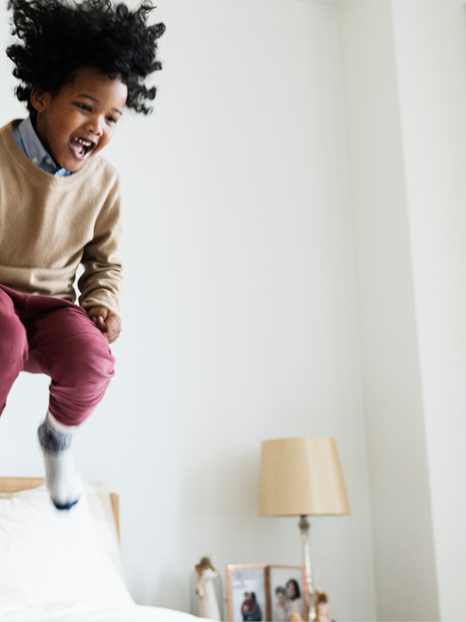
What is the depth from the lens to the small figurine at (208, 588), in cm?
313.9
